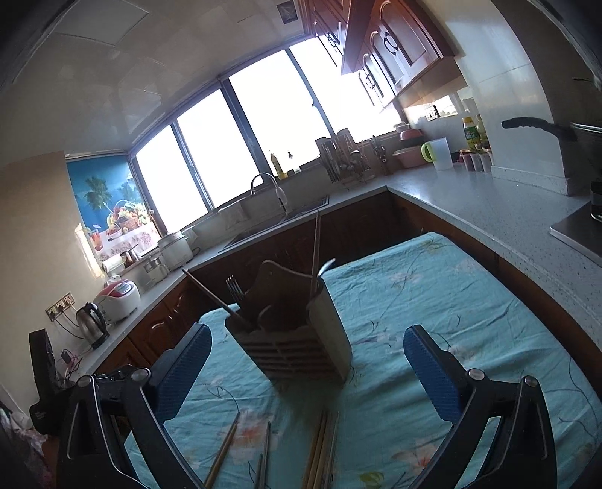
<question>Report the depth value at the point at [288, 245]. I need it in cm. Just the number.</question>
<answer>137.0</answer>
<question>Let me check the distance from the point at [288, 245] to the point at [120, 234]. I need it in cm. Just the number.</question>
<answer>163.1</answer>
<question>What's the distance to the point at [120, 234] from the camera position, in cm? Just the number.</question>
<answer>162.5</answer>
